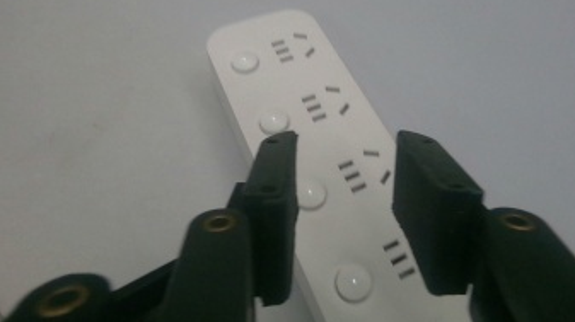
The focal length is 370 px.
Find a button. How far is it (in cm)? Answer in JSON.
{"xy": [354, 278], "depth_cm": 14.9}
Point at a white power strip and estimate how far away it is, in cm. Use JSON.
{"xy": [287, 86], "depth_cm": 19.6}
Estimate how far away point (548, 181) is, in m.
0.216
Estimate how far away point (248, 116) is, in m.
0.186
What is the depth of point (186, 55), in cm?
24.3
